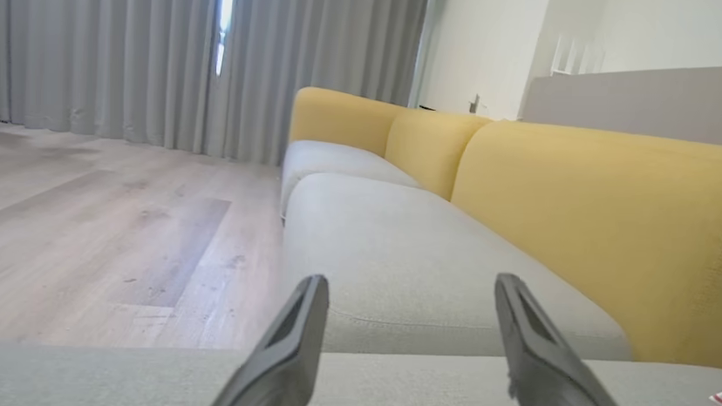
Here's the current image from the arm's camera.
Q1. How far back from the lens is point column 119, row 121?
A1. ~3.42 m.

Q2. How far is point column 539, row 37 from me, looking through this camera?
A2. ~1.81 m.

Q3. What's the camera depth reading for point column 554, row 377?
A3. ~0.07 m.

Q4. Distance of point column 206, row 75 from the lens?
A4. ~3.45 m.

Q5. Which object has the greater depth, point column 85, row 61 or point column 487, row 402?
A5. Point column 85, row 61.

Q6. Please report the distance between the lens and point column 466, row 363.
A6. ~0.43 m.

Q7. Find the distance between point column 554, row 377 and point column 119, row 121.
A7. ~3.87 m.

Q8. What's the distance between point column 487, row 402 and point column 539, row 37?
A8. ~1.83 m.

